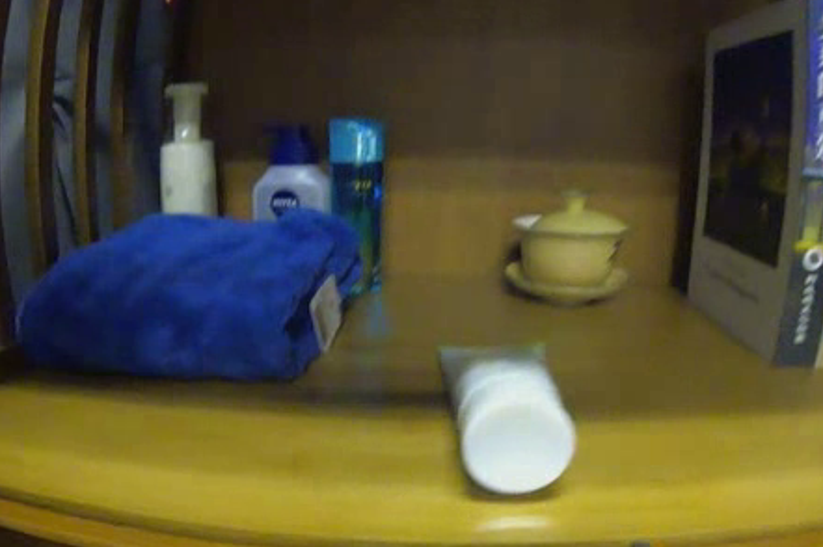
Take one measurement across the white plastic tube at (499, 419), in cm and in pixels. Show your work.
True size ≈ 3.7 cm
Opposite edges: (454, 429), (565, 405)
Apparent size = √((565 - 454)² + (429 - 405)²) = 114 px
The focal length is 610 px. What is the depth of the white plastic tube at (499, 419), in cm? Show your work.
Depth = focal length · true size / apparent size = 610 · 3.7 / 114 = 19.8 cm
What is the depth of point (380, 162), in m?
0.436
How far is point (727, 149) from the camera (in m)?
0.392
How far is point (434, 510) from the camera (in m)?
0.194
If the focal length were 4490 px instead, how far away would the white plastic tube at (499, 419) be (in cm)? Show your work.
Depth = focal length · true size / apparent size = 4490 · 3.7 / 114 = 145.7 cm
